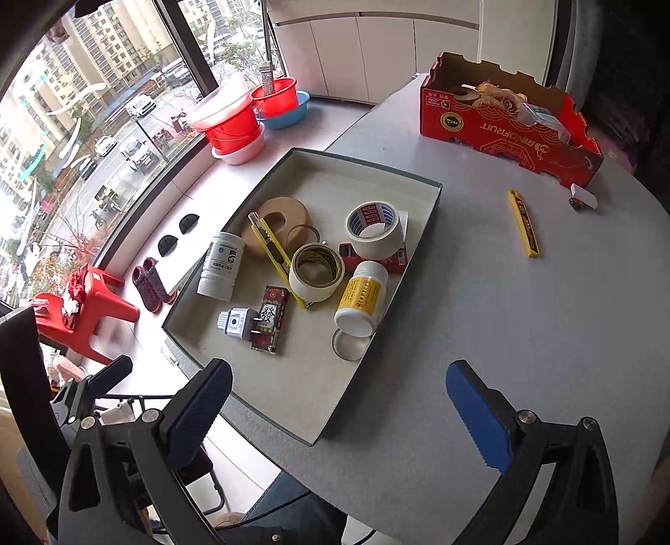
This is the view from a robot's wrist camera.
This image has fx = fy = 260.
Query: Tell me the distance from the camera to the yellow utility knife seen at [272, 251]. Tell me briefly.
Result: 25.8 centimetres from the camera.
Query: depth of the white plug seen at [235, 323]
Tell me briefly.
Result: It's roughly 24.2 centimetres from the lens.
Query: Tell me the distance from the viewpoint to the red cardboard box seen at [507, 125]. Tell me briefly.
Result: It's roughly 24.4 centimetres from the lens.
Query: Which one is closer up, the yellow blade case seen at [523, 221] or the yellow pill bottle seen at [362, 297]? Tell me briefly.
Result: The yellow pill bottle, it seems.
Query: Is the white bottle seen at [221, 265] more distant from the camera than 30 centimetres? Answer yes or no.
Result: no
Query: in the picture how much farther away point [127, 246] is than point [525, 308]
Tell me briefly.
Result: About 86.4 centimetres.
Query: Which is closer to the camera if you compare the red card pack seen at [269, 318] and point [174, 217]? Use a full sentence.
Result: The red card pack seen at [269, 318] is closer to the camera.
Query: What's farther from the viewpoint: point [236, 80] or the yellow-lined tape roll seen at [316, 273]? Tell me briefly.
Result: The more distant is point [236, 80].
